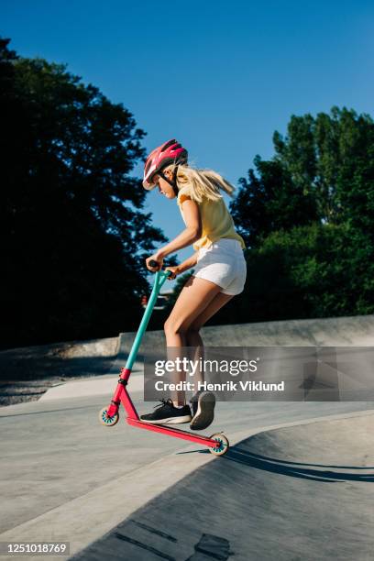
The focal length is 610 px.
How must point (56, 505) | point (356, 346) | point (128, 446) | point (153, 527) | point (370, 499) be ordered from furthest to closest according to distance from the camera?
point (356, 346)
point (128, 446)
point (370, 499)
point (56, 505)
point (153, 527)

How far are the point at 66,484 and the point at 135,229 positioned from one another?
98.4 feet

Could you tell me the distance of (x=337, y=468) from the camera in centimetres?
469

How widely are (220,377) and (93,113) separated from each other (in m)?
30.9

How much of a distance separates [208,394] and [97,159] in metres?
29.8

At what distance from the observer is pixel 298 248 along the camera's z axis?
99.2 feet

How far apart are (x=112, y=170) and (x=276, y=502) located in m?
30.4

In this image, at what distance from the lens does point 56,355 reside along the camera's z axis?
1714 centimetres

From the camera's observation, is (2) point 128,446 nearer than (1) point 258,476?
No

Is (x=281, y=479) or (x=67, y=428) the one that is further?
(x=67, y=428)

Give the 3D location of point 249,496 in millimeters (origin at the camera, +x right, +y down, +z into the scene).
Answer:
(358, 1232, 3484)

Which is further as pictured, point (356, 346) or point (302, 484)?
point (356, 346)

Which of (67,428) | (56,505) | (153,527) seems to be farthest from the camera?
(67,428)

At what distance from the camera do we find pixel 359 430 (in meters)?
5.64

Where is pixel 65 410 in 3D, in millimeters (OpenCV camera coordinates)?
(-1574, 1681, 7914)

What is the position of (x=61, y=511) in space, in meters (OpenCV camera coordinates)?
(-0.55, 1.01, 2.69)

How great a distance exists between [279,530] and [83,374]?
39.6 ft

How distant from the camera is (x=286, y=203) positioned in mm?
49938

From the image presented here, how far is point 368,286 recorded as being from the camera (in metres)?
29.7

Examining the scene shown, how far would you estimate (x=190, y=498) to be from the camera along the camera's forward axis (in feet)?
9.87

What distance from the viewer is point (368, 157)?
36.5 m

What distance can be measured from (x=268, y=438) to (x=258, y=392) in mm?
4583

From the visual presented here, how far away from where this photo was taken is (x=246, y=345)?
16.8 meters
